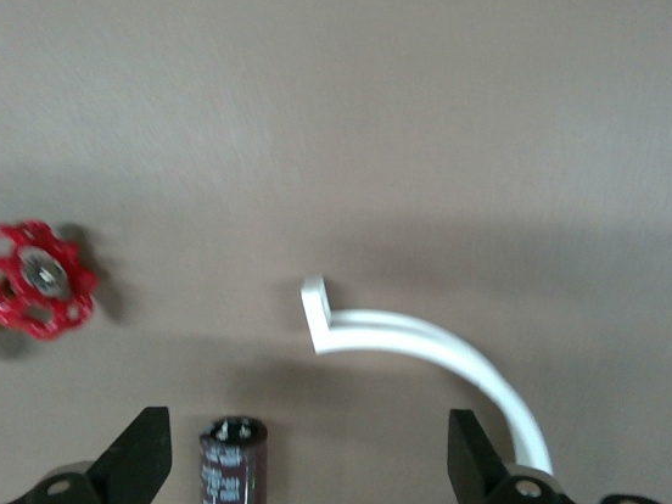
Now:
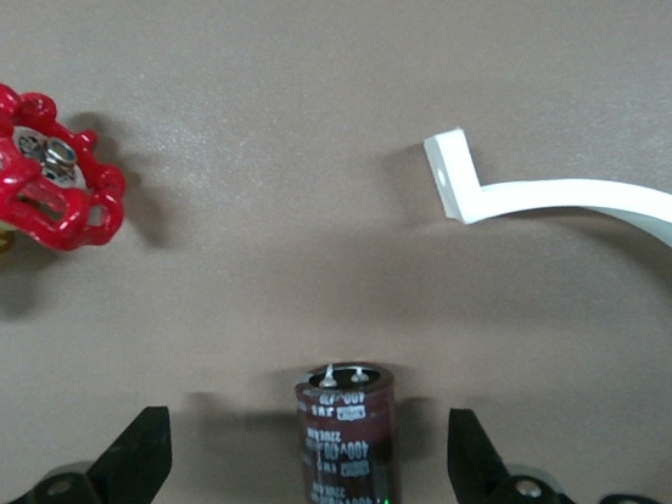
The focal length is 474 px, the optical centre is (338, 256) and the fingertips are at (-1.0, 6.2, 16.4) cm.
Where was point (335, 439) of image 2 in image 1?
[218, 475]
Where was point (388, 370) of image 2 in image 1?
[266, 428]
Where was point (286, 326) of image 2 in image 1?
[203, 387]
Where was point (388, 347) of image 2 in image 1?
[270, 409]
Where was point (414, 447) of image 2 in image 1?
[281, 478]
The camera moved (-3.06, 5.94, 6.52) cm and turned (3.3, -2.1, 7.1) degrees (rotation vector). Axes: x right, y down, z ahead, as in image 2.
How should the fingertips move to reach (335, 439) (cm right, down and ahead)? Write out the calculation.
Same point in image 1: (218, 475)
Lens distortion: small
Without the rotation = (218, 475) rotated by (-3.3, 2.1, -7.1) degrees = (263, 520)
Disparity in y = 520 - 439 = 81 px
Pixels from centre = 520 - 256 = 264 px
Depth = (focal length * move down - pixels from centre * move ahead) / disparity = (474 * 5.94 - 264 * 6.52) / 81 = (2815.56 - 1721.28) / 81 = 1094.28 / 81 = 13.5 cm
Right of the camera = (x - centre x) * depth / focal length = (335 - 338) * 13.5 / 474 = -0.1 cm
Down from the camera = (y - centre y) * depth / focal length = (439 - 256) * 13.5 / 474 = 5.2 cm
From the fingertips = (right, down, depth) - fingertips = (-0.1, 5.2, 13.5) - (-1.0, 6.2, 16.4) = (0.9, -1.0, -2.9) cm
Between the fingers? maybe
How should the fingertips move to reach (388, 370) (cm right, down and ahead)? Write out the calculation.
Same point in image 1: (266, 428)
Lens distortion: small
Without the rotation = (266, 428) rotated by (-3.3, 2.1, -7.1) degrees = (306, 465)
Disparity in y = 465 - 370 = 95 px
Pixels from centre = 465 - 256 = 209 px
Depth = (focal length * move down - pixels from centre * move ahead) / disparity = (474 * 5.94 - 209 * 6.52) / 95 = (2815.56 - 1362.68) / 95 = 1452.88 / 95 = 15.3 cm
Right of the camera = (x - centre x) * depth / focal length = (388 - 338) * 15.3 / 474 = 1.6 cm
Down from the camera = (y - centre y) * depth / focal length = (370 - 256) * 15.3 / 474 = 3.7 cm
From the fingertips = (right, down, depth) - fingertips = (1.6, 3.7, 15.3) - (-1.0, 6.2, 16.4) = (2.6, -2.5, -1.1) cm
Between the fingers? no
